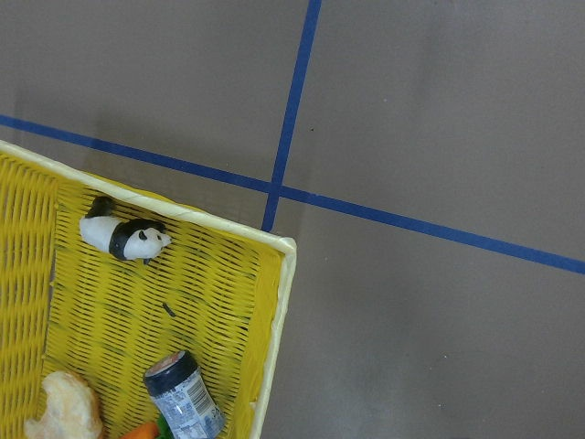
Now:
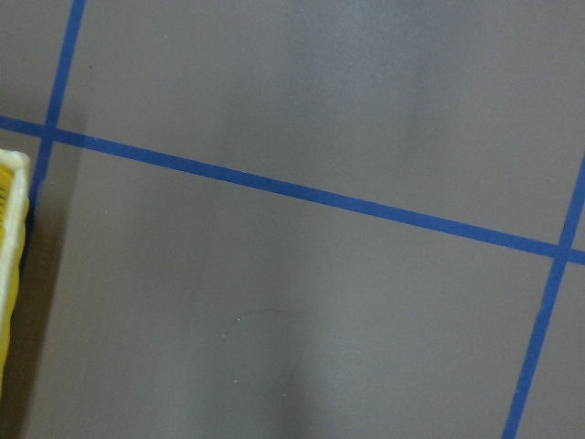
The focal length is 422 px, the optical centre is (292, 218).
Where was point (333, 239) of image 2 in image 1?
[543, 293]
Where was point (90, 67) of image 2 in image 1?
[313, 130]
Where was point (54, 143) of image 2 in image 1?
[280, 198]
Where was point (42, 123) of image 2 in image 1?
[269, 180]
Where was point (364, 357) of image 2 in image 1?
[562, 395]
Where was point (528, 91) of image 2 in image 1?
out of view
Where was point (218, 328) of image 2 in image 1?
[425, 361]
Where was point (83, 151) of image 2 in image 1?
[306, 206]
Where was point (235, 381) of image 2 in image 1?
[437, 404]
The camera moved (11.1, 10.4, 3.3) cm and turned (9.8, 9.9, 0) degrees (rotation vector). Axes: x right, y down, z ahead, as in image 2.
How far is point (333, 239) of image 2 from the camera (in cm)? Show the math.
Same point in image 1: (543, 293)
Lens distortion: small
Without the rotation = (543, 293) rotated by (-9.8, -9.9, 0) degrees = (461, 361)
Shift in x = 461 - 333 = 128 px
Pixels from centre = 461 - 292 = 169 px
Depth = (focal length * move right - pixels from centre * move ahead) / shift = (422 * 11.1 - 169 * 3.3) / 128 = (4684.2 - 557.7) / 128 = 4126.5 / 128 = 32.2 cm
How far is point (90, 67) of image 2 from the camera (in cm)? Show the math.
Same point in image 1: (313, 130)
Lens distortion: small
Without the rotation = (313, 130) rotated by (-9.8, -9.9, 0) degrees = (240, 203)
Shift in x = 240 - 90 = 150 px
Pixels from centre = 240 - 292 = -52 px
Depth = (focal length * move right - pixels from centre * move ahead) / shift = (422 * 11.1 - (-52) * 3.3) / 150 = (4684.2 - (-171.6)) / 150 = 4855.8 / 150 = 32.4 cm
